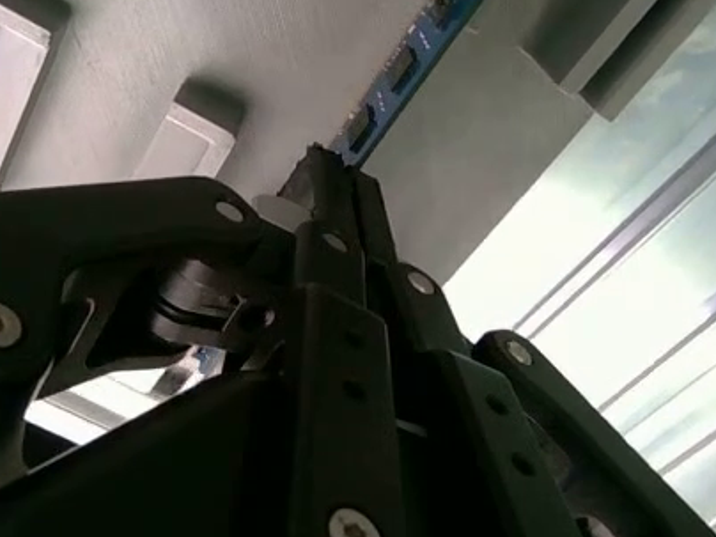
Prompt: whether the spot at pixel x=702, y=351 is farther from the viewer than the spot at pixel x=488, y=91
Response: yes

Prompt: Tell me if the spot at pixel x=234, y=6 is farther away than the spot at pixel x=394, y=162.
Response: no

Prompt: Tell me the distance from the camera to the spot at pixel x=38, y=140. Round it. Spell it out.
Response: seventeen centimetres

